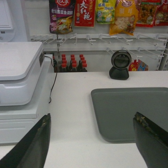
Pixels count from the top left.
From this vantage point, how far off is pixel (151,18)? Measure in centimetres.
104.0 centimetres
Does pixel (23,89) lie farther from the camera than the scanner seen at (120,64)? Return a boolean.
false
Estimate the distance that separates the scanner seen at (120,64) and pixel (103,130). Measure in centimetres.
37.0 centimetres
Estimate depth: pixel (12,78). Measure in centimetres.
27.5 centimetres
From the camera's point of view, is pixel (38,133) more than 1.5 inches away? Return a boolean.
true
